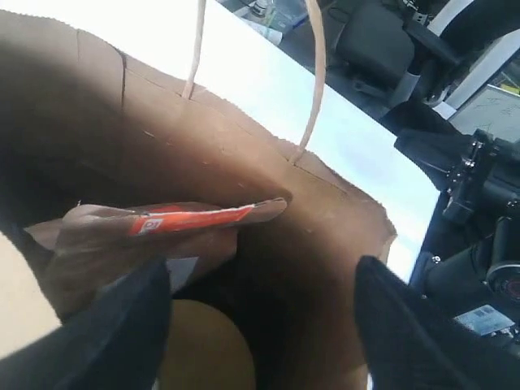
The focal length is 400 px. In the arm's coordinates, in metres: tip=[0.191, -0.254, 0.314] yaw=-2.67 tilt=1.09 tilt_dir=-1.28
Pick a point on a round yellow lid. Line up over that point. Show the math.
Round yellow lid: pixel (202, 349)
Spot straight below the gripper: (180, 384)
Gap right in the picture ≈ 0.010 m
Gap up in the picture ≈ 0.019 m
Picture right, in the arm's axes = (cos(yaw), sin(yaw)) = (cos(-2.67), sin(-2.67)) = (-0.891, -0.454)
Picture up, in the arm's axes = (-sin(yaw), cos(yaw)) = (0.454, -0.891)
Move = gap right * picture right + gap up * picture up = 0.010 * (-0.891, -0.454) + 0.019 * (0.454, -0.891) = (0.000, -0.021) m
Target = tip + move = (0.191, -0.254) + (0.000, -0.021) = (0.191, -0.275) m
Length of the move = sqrt(0.000^2 + (-0.021)^2) = 0.021 m
Lined up before moving (within 0.02 m)? 0.021 >= 0.02, so no
